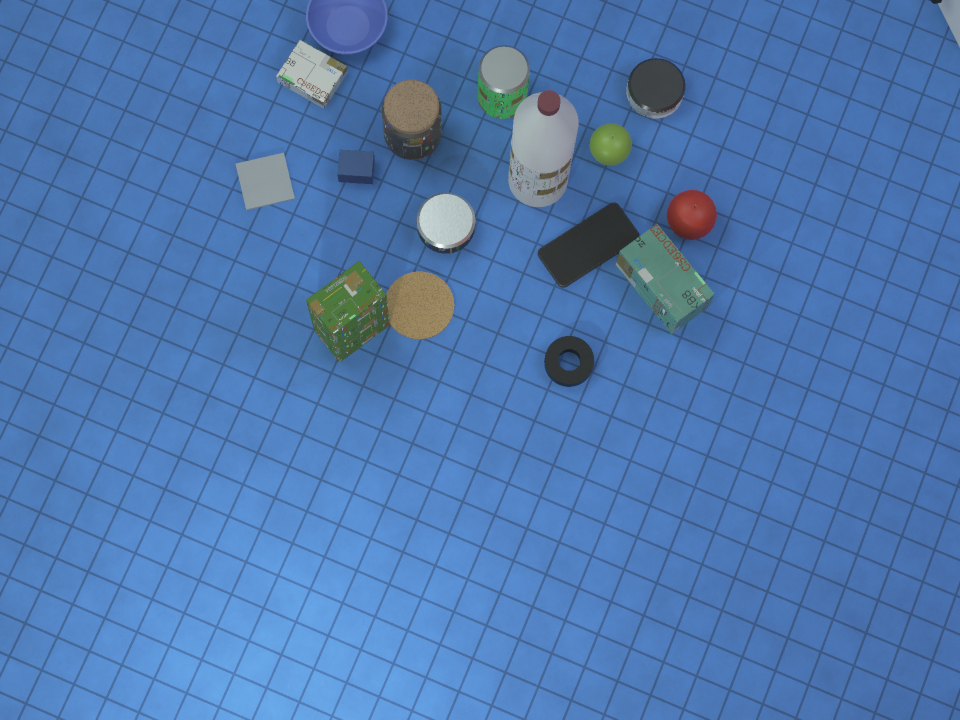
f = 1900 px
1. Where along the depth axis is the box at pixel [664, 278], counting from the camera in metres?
~2.69 m
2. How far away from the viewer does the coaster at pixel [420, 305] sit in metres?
~2.75 m
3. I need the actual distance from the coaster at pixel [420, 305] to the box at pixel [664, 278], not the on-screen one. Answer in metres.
~0.35 m
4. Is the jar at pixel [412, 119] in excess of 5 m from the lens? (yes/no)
no
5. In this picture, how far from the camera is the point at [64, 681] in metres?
~2.62 m
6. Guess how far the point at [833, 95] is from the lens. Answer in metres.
~2.84 m
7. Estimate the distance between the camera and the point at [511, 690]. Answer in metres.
~2.62 m
